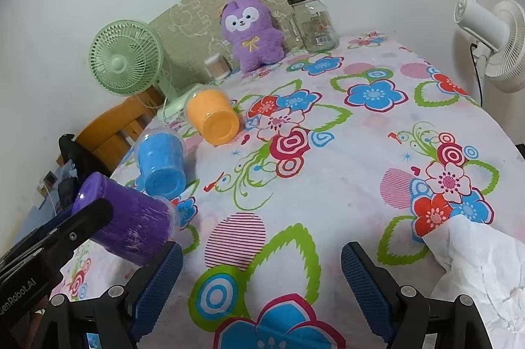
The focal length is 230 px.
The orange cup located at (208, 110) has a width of 6.0cm.
